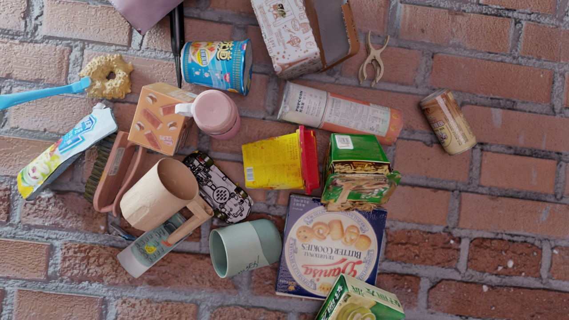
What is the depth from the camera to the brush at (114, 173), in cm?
70.4
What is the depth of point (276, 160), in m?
0.652
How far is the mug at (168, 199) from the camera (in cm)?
67.9
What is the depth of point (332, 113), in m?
0.696
